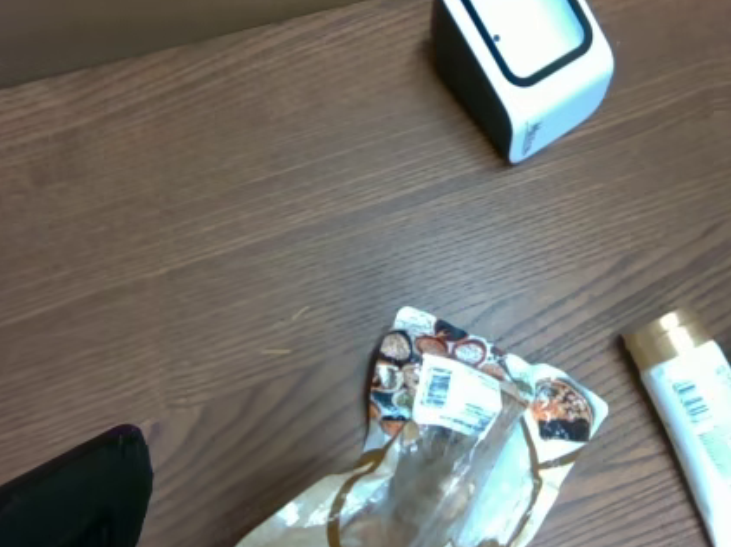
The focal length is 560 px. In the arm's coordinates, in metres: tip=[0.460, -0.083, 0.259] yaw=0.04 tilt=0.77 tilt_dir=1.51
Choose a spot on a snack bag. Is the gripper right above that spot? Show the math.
Snack bag: at (484, 421)
Where the gripper would land: (394, 445)
Offset right in the picture ~ 0.049 m
Offset up in the picture ~ 0.014 m
Picture right, in the arm's axes = (cos(yaw), sin(yaw)) = (cos(0.04), sin(0.04)) = (0.999, 0.040)
Picture up, in the arm's axes = (-sin(yaw), cos(yaw)) = (-0.040, 0.999)
Move = offset right * picture right + offset up * picture up = 0.049 * (0.999, 0.040) + 0.014 * (-0.040, 0.999) = (0.048, 0.016) m
Goal = tip + move = (0.460, -0.083) + (0.048, 0.016) = (0.508, -0.067) m
Distance to move = sqrt(0.048**2 + 0.016**2) = 0.051 m
Lined up (within 0.02 m)? 0.051 >= 0.02, so no
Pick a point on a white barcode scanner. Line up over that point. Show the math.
White barcode scanner: at (523, 56)
Where the gripper would land: (394, 445)
Offset right in the picture ~ 0.070 m
Offset up in the picture ~ 0.232 m
Picture right, in the arm's axes = (cos(yaw), sin(yaw)) = (cos(0.04), sin(0.04)) = (0.999, 0.040)
Picture up, in the arm's axes = (-sin(yaw), cos(yaw)) = (-0.040, 0.999)
Move = offset right * picture right + offset up * picture up = 0.070 * (0.999, 0.040) + 0.232 * (-0.040, 0.999) = (0.061, 0.235) m
Goal = tip + move = (0.460, -0.083) + (0.061, 0.235) = (0.521, 0.152) m
Distance to move = sqrt(0.061**2 + 0.235**2) = 0.243 m
Already lined up (within 0.02 m)? 0.243 >= 0.02, so no
